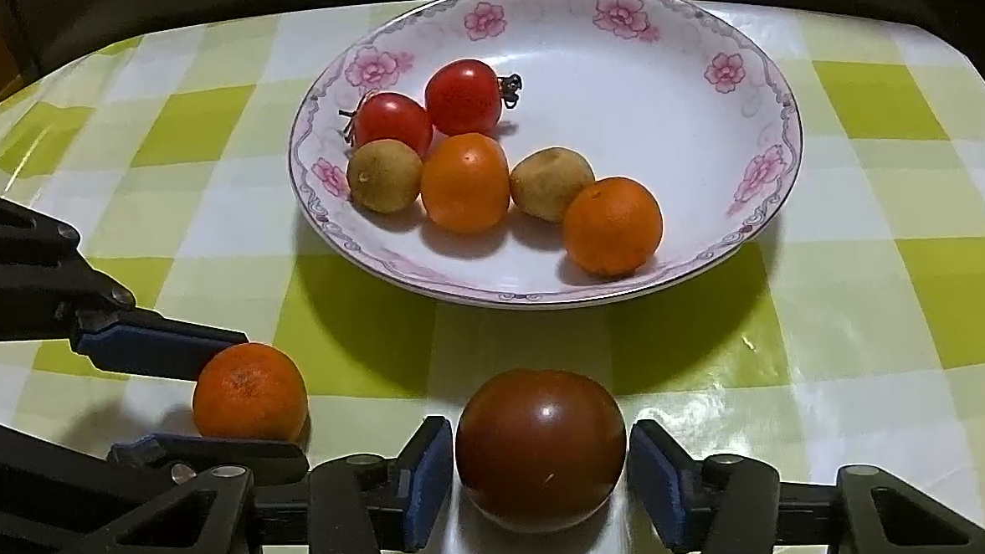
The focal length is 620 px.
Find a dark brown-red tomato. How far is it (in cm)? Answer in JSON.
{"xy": [541, 459], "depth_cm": 11.9}
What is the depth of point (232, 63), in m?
0.292
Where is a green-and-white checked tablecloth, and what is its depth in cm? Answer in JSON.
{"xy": [915, 295], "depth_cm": 19.0}
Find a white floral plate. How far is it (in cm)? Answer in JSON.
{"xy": [672, 60], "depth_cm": 25.1}
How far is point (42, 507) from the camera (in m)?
0.085
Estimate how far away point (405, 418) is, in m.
0.177
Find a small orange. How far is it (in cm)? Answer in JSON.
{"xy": [251, 391], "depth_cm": 15.2}
